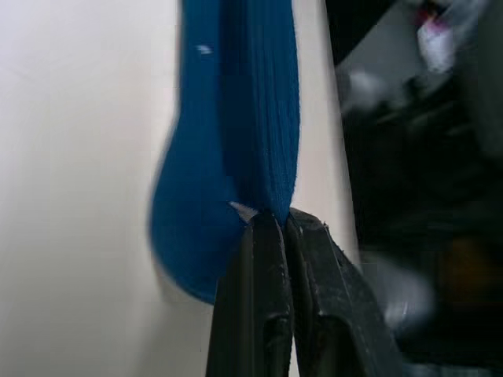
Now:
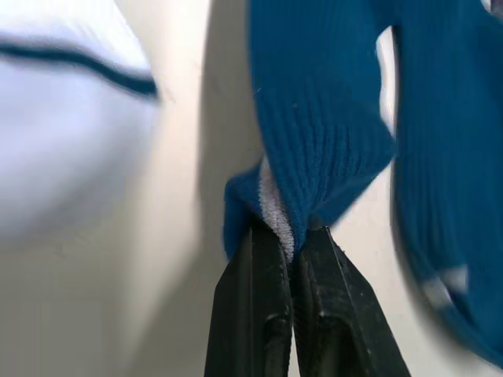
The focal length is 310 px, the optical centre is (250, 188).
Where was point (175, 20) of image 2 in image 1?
out of view
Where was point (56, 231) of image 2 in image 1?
out of view
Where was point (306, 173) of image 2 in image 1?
moved
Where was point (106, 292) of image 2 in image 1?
out of view
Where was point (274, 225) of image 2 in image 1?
moved
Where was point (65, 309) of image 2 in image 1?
out of view
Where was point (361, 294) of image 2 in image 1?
on the gripper
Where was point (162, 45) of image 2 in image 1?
out of view
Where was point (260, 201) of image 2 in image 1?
moved
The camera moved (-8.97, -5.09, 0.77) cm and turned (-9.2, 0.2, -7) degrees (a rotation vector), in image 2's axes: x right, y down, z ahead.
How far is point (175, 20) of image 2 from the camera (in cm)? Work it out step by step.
In image 1: out of view, so can't triangulate
Estimated depth ≈ 10.8 cm
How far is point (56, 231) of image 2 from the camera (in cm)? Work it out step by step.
In image 1: out of view, so can't triangulate
Estimated depth ≈ 8.1 cm
